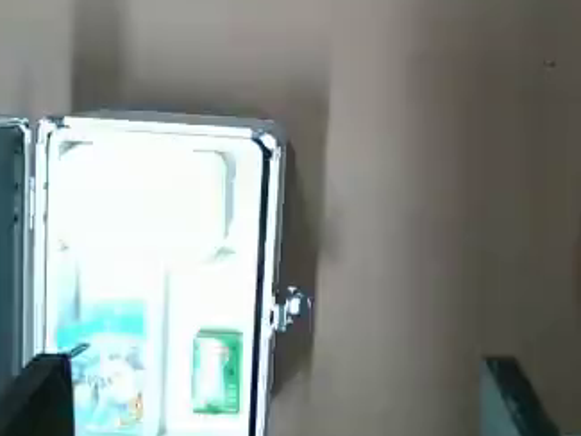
Q: Is 10 inches more than the distance from the fingertips to the metal case at column 174, row 310?
A: no
Q: Is 6.6 inches more than the distance from the fingertips to the small green label at column 217, row 356?
A: no
